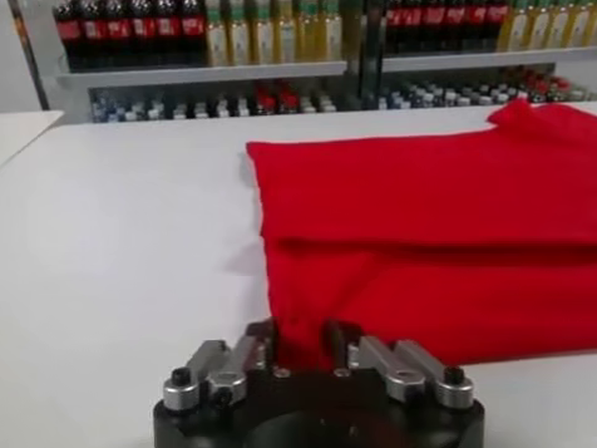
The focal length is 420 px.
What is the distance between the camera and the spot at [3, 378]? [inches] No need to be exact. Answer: 9 in
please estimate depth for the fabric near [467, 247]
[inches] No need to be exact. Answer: 12 in
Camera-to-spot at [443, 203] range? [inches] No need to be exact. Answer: 15 in
